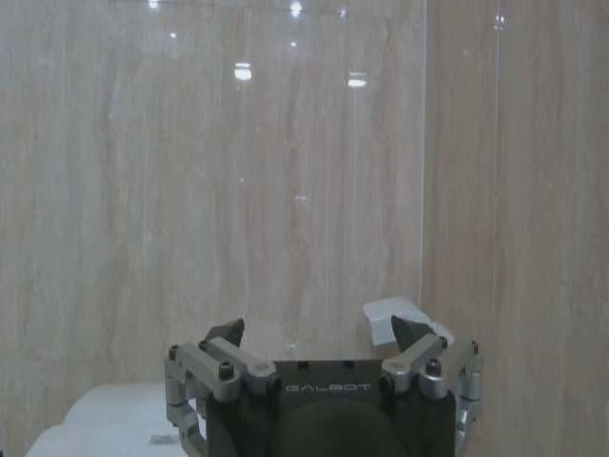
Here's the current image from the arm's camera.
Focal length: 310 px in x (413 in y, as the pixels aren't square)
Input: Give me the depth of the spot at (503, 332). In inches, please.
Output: 17.3in
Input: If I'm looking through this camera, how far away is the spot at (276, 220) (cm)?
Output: 69.4cm
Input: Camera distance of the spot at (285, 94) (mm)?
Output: 690mm
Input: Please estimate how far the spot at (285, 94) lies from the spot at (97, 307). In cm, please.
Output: 54.5cm
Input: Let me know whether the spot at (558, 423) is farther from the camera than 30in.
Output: no
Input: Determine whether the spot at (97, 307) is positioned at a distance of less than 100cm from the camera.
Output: yes
